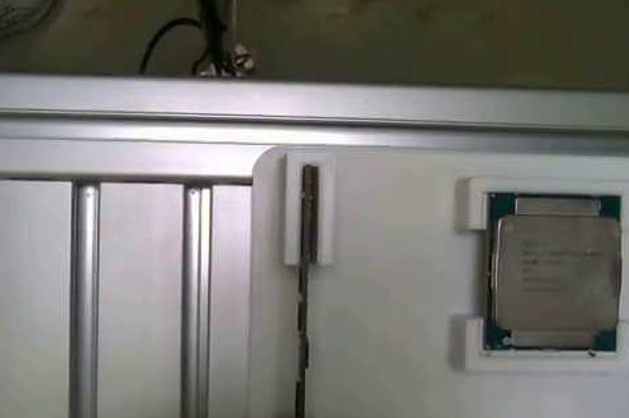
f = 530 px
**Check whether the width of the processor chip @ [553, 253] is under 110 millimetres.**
yes

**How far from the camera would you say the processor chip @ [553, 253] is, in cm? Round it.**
It's about 17 centimetres away.

